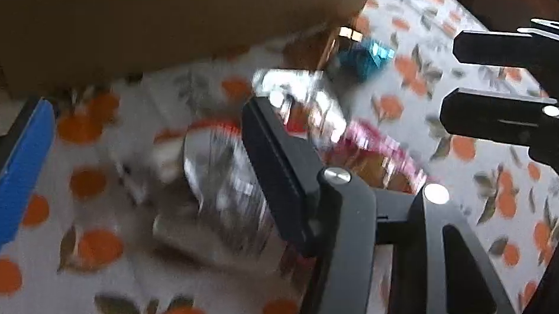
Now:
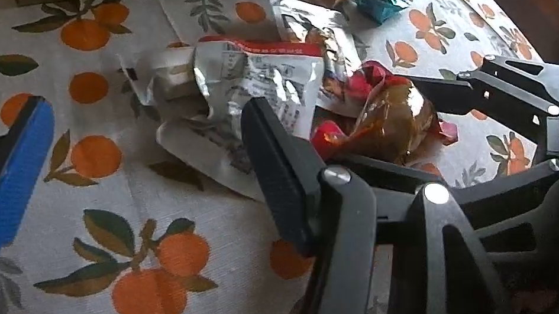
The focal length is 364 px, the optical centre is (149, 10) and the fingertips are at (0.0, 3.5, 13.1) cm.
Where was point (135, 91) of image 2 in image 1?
[130, 187]
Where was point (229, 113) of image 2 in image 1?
[218, 205]
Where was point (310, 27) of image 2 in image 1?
[293, 102]
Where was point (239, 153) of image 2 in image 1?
[229, 236]
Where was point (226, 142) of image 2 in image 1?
[216, 229]
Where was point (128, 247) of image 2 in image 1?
out of view
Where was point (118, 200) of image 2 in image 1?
[124, 284]
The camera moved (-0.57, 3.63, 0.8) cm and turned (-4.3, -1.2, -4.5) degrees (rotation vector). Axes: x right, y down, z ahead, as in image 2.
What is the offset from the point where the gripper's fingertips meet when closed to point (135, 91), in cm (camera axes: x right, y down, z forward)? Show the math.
Match in image 1: (130, 187)
Lens distortion: too large to triangulate
Estimated depth ≈ 17.0 cm
Right of the camera = (x − centre x) × depth / focal length = (135 − 149) × 17.0 / 364 = -0.7 cm
Down from the camera = (y − centre y) × depth / focal length = (91 − 10) × 17.0 / 364 = 3.8 cm
From the fingertips = (right, down, depth) − fingertips = (-0.7, 3.8, 17.0) − (0.0, 3.5, 13.1) = (-0.7, 0.3, 3.9) cm
Would the fingertips close on that exact spot? no
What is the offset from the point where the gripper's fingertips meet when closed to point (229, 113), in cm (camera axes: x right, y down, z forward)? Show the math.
Match in image 1: (218, 205)
Lens distortion: too large to triangulate
Estimated depth ≈ 14.3 cm
Right of the camera ≈ 3.3 cm
Down from the camera ≈ 4.2 cm
From the fingertips = (right, down, depth) − fingertips = (3.3, 4.2, 14.3) − (0.0, 3.5, 13.1) = (3.3, 0.7, 1.2) cm
Would the fingertips close on that exact spot? maybe
